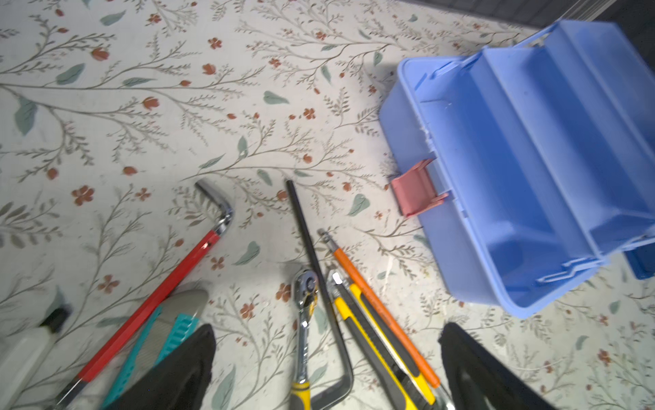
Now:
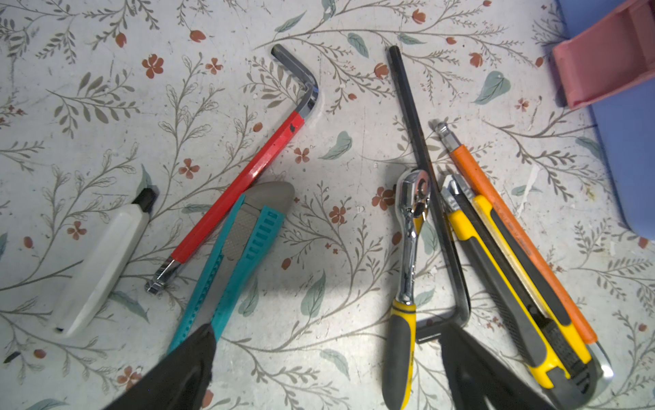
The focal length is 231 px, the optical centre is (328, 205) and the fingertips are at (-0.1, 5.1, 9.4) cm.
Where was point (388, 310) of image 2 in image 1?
[289, 390]
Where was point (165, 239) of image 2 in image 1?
[72, 357]
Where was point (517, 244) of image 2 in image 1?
[380, 317]
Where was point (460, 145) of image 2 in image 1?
[337, 248]
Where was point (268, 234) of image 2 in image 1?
[182, 339]
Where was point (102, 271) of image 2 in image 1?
out of view
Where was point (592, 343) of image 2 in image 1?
[437, 386]
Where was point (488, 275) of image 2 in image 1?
[362, 346]
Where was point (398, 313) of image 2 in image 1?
[295, 392]
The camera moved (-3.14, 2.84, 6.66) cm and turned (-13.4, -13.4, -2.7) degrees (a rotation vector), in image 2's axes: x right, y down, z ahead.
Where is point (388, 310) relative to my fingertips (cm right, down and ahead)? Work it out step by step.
In image 1: (289, 390)
Lens distortion: small
Without the rotation = (289, 390) rotated by (13.4, 13.4, 2.7) degrees = (339, 312)
Parallax in x = 339 - 388 = -49 px
Pixels from centre = 339 - 328 = 11 px
Depth = (focal length * move right - pixels from centre * move ahead) / parallax = (231 * (-3.14) - 11 * 6.66) / (-49) = (-725.34 - 73.26) / (-49) = -798.6 / (-49) = 16.3 cm
Right of the camera ≈ 4.3 cm
Down from the camera ≈ 6.9 cm
From the fingertips = (right, down, depth) - fingertips = (4.3, 6.9, 16.3) - (-0.1, 5.1, 9.4) = (4.4, 1.8, 6.9) cm
Between the fingers? no
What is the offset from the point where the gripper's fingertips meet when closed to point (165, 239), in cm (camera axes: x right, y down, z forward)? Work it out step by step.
In image 1: (72, 357)
Lens distortion: small, but non-square pixels can throw off triangulation
Estimated depth ≈ 16.6 cm
Right of the camera = (x - centre x) * depth / focal length = (165 - 328) * 16.6 / 231 = -11.7 cm
Down from the camera = (y - centre y) * depth / focal length = (239 - 205) * 16.6 / 231 = 2.4 cm
From the fingertips = (right, down, depth) - fingertips = (-11.7, 2.4, 16.6) - (-0.1, 5.1, 9.4) = (-11.6, -2.7, 7.2) cm
Between the fingers? no
